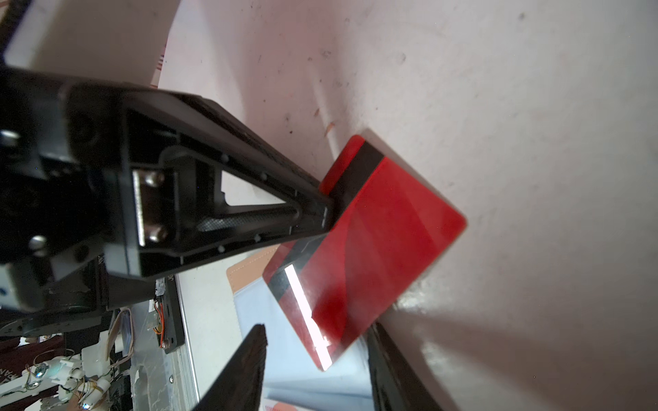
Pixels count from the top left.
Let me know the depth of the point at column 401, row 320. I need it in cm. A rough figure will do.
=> 9 centimeters.
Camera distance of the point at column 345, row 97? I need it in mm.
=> 105 millimeters.
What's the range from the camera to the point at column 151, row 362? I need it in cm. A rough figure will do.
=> 42 centimeters.
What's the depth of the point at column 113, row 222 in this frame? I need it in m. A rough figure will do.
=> 0.08 meters.
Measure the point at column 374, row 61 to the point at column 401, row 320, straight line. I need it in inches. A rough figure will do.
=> 4 inches.
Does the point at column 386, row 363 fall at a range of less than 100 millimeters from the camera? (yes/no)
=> Yes.
